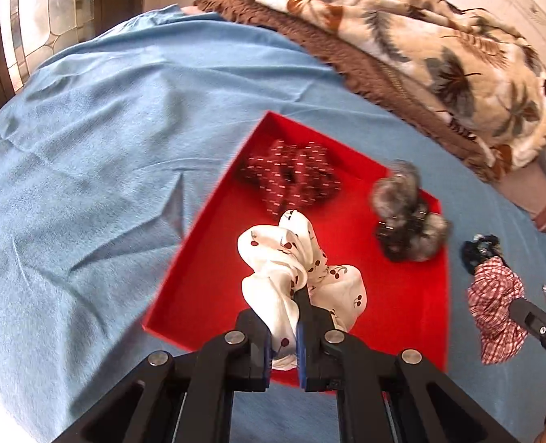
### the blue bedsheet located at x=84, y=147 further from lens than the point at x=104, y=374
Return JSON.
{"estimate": true}

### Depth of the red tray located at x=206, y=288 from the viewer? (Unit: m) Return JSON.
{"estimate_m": 0.17}

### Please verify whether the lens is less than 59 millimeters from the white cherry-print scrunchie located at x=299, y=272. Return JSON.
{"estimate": false}

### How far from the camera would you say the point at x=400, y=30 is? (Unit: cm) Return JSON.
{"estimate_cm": 31}

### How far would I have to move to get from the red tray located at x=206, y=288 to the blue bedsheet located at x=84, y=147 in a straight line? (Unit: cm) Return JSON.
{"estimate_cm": 21}

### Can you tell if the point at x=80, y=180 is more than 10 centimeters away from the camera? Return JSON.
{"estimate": true}

